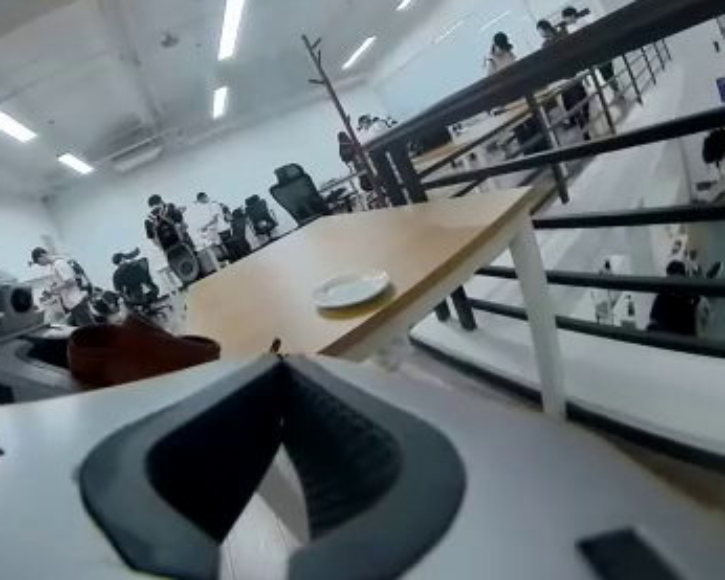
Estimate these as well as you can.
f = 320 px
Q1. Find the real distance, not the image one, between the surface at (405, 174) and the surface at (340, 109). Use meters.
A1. 0.69 m

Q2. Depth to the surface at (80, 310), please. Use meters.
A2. 2.83 m

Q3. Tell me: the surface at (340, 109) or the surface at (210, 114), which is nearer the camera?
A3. the surface at (340, 109)

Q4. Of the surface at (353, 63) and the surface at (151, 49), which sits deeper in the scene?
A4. the surface at (353, 63)

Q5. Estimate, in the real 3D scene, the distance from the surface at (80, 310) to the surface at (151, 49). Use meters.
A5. 3.39 m

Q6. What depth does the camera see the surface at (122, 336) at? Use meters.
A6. 0.14 m

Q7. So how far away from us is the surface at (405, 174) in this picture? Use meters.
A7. 1.16 m

